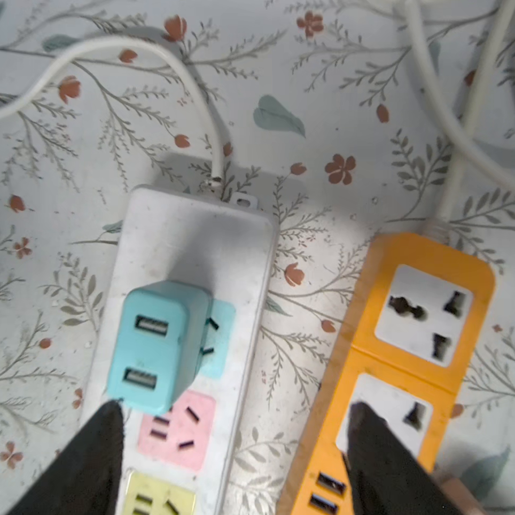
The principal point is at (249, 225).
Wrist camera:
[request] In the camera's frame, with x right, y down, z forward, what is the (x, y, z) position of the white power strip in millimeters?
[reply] [-19, 10, 178]
